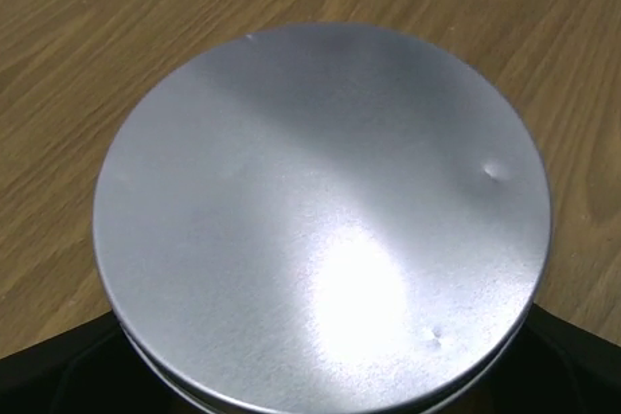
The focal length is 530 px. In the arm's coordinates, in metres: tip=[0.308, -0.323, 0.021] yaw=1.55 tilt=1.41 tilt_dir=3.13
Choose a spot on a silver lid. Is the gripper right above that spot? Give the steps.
Silver lid: pixel (321, 202)
Where the gripper would land: (331, 287)
Error right in the image ≈ 0.003 m
Error up in the image ≈ -0.010 m, ignoring height (the point only appears above the landing spot because of the viewpoint)
Image right, in the arm's axes = (cos(yaw), sin(yaw)) = (cos(1.55), sin(1.55)) = (0.021, 1.000)
Image up, in the arm's axes = (-sin(yaw), cos(yaw)) = (-1.000, 0.021)
Move = error right × image right + error up × image up = 0.003 × (0.021, 1.000) + (-0.010) × (-1.000, 0.021) = (0.010, 0.003) m
Target = tip + move = (0.308, -0.323) + (0.010, 0.003) = (0.318, -0.320) m
Length of the move = √(0.010² + 0.003²) = 0.010 m
Lined up (within 0.02 m)? 0.010 < 0.02, so yes
